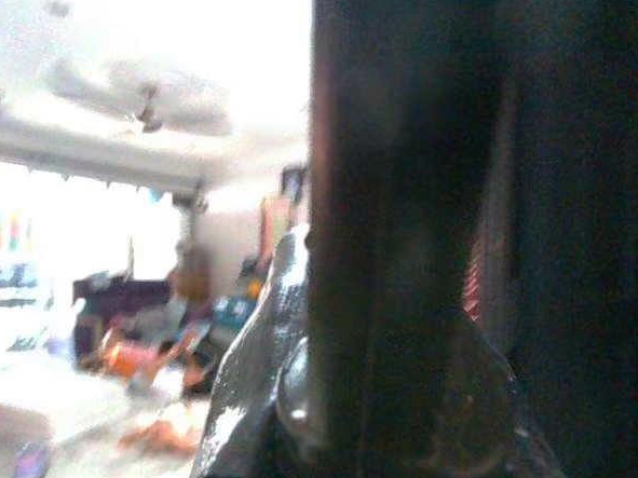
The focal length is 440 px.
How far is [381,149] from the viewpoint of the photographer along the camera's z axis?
0.169ft

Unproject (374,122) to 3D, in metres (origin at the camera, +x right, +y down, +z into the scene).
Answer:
(0.006, -0.013, 0.051)

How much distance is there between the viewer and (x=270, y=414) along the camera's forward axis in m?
0.057

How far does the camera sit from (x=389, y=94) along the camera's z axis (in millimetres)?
49

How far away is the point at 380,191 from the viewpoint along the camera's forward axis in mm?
53

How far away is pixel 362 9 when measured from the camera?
0.157 feet

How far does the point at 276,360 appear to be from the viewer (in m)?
0.060

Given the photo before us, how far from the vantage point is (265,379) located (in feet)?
0.194

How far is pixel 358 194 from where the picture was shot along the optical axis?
0.177ft

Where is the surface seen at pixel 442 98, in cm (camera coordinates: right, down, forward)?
(1.4, -1.6, 4.9)

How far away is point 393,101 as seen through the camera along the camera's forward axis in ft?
0.162
